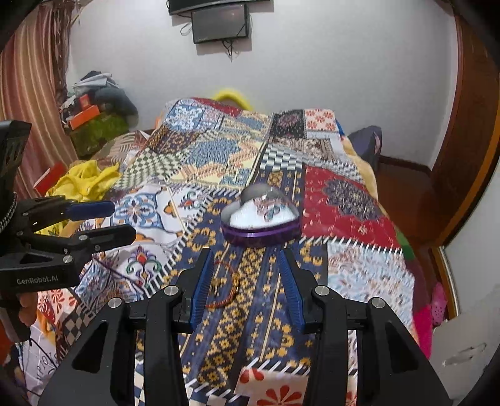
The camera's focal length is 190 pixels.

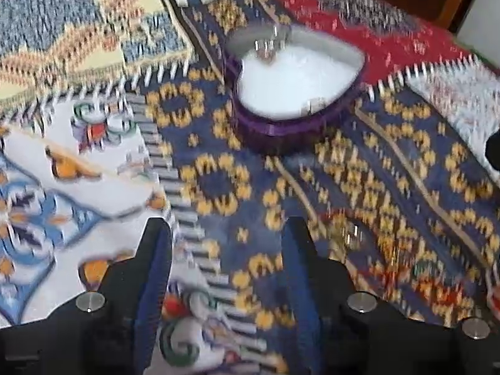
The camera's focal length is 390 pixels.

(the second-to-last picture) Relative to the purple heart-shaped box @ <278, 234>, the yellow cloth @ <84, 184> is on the left in the image.
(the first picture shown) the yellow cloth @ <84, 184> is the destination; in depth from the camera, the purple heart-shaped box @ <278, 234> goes farther
